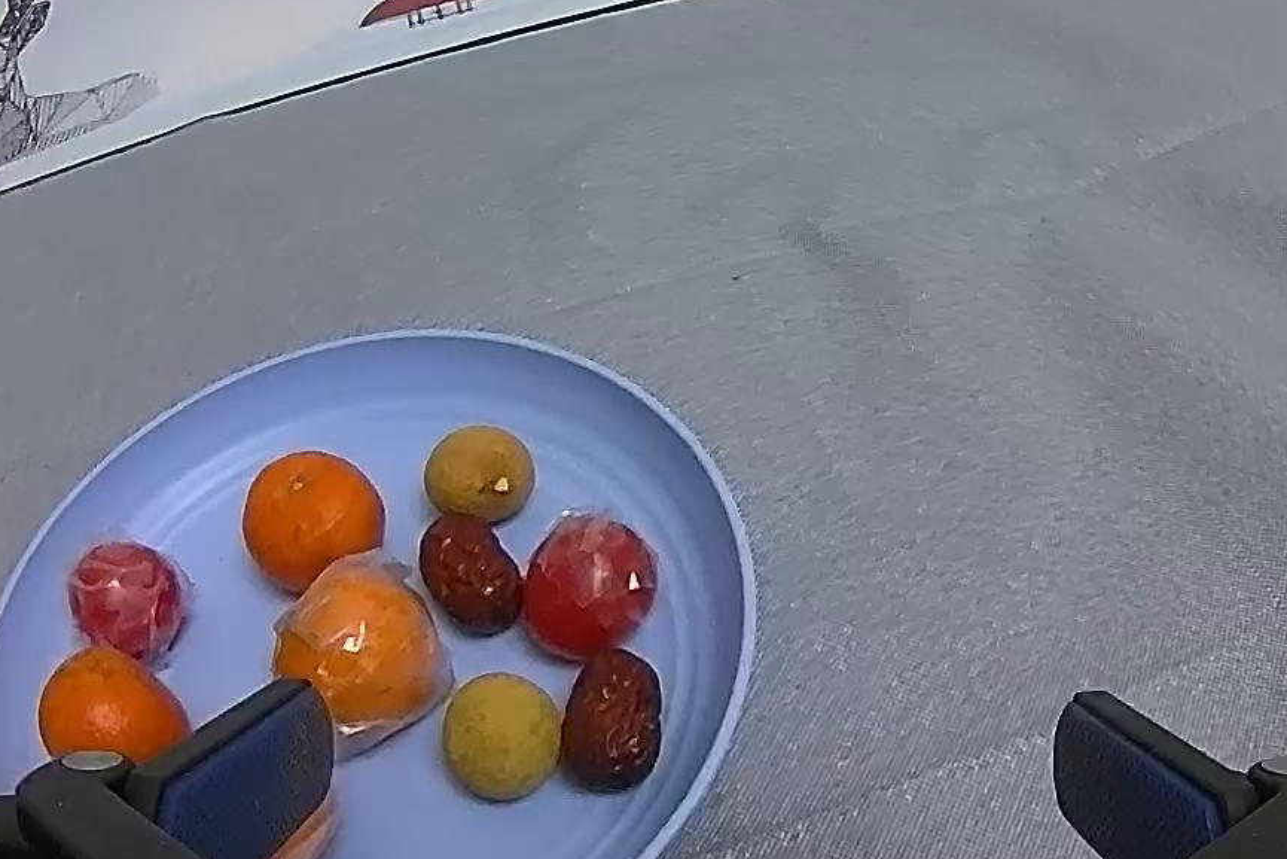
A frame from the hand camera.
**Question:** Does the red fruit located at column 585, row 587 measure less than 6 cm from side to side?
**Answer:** Yes.

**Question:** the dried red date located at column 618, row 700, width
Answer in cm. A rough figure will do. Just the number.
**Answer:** 2

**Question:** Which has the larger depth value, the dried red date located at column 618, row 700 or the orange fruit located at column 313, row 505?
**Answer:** orange fruit

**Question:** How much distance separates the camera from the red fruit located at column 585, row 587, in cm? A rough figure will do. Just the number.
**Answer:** 24

